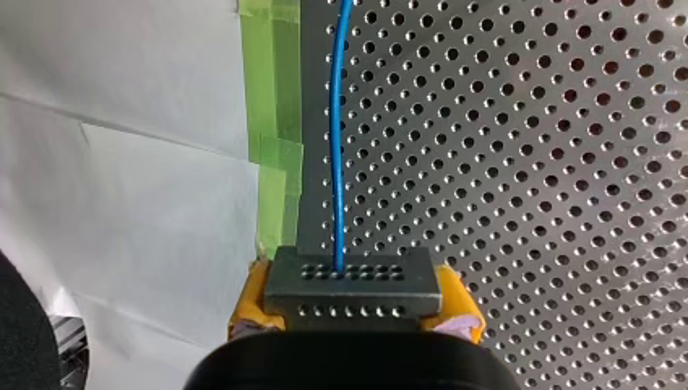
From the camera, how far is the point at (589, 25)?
About 12.1 inches from the camera.

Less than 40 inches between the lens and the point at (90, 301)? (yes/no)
yes

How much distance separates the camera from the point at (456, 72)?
About 13.5 inches from the camera.

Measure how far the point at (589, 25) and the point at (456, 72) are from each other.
About 3.4 inches apart.

